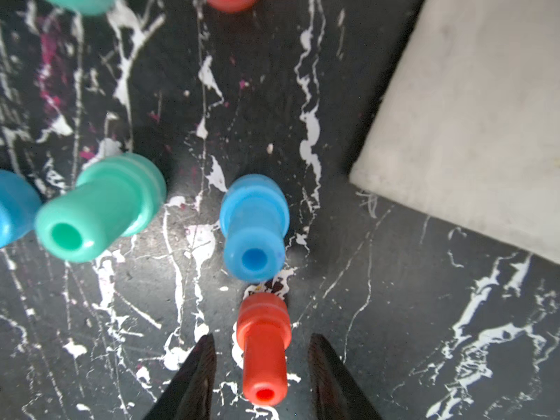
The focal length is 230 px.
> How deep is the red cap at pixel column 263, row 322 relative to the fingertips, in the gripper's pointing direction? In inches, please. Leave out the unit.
0.5
